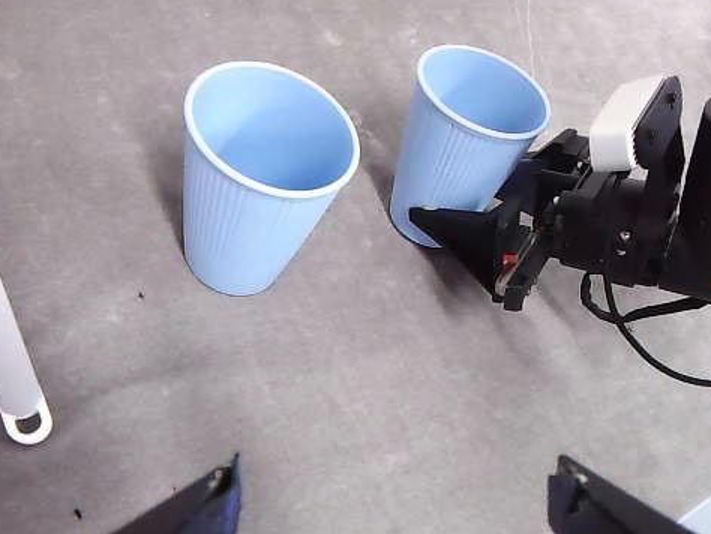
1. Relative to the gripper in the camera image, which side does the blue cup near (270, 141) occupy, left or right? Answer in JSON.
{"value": "left"}
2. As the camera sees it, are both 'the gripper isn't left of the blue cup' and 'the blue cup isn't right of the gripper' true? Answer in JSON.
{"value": "yes"}
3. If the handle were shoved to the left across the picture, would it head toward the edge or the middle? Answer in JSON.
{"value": "the edge"}
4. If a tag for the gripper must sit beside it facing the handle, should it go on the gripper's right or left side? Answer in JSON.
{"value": "left"}
